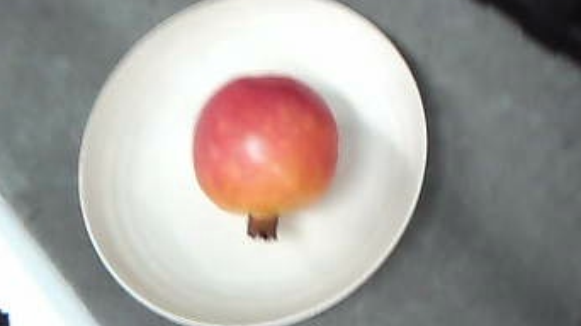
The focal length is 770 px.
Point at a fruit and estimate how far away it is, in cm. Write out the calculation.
Position in the image: (265, 131)
Edges: (212, 200), (316, 95)
Span in pixels = √((316 - 212)² + (200 - 95)²) = 148 px
Actual span ≈ 7.7 cm
Distance = focal length × actual span / span in pixels = 770 × 7.7 / 148 = 40.1 cm
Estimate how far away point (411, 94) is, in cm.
42.7
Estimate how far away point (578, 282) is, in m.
0.40
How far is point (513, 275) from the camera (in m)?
0.40
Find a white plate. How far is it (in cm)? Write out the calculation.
Position in the image: (186, 258)
Edges: (80, 161), (425, 161)
Span in pixels = 425 - 80 = 345 px
Actual span ≈ 19.9 cm
Distance = focal length × actual span / span in pixels = 770 × 19.9 / 345 = 44.4 cm
